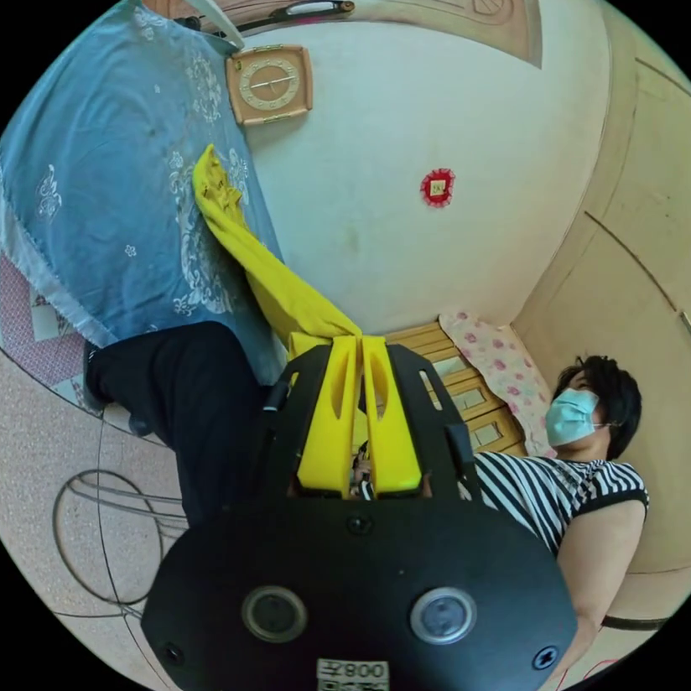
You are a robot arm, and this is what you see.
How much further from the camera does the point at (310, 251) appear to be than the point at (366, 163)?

0.60 m

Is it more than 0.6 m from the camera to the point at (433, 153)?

yes

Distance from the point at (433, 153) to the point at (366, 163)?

0.58 m

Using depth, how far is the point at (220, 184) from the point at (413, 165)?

1.56 m

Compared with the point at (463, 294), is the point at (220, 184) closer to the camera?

yes

